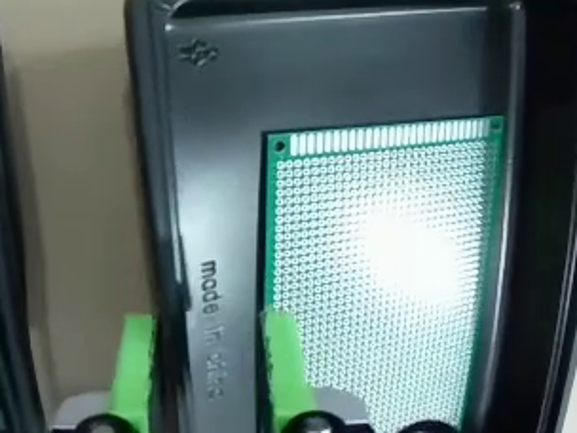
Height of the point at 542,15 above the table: 22 millimetres
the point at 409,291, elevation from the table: 20 millimetres
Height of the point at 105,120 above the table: 0 millimetres
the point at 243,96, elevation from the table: 17 millimetres
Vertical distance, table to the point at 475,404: 22 millimetres
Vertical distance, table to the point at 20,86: 0 millimetres
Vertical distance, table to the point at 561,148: 29 millimetres
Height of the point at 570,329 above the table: 42 millimetres
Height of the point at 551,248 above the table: 32 millimetres
